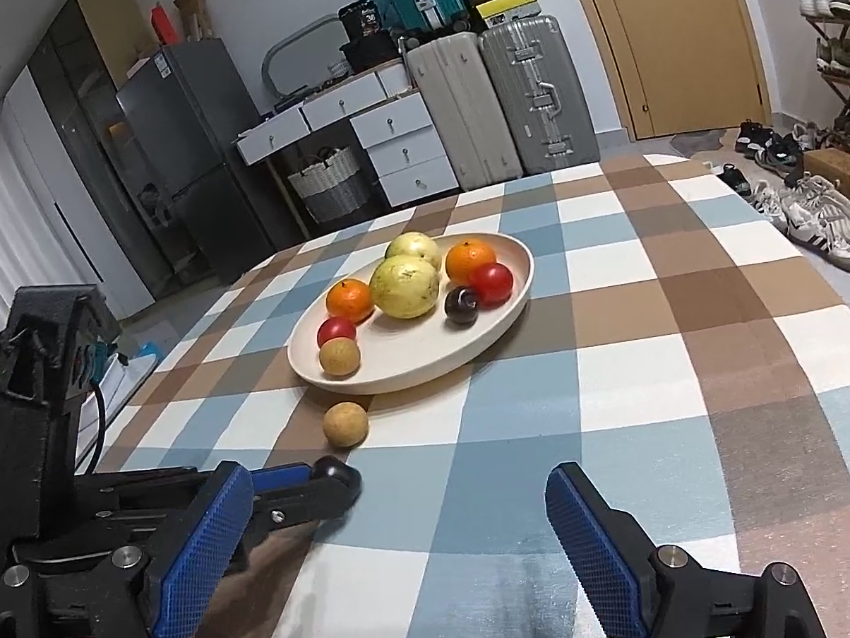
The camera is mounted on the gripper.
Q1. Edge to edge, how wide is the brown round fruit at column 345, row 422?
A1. I'd estimate 2.5 cm.

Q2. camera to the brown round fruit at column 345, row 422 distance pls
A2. Approximately 23.1 cm.

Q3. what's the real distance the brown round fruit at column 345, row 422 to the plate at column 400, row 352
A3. They're about 7.7 cm apart.

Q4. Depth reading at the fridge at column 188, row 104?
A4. Around 184.2 cm.

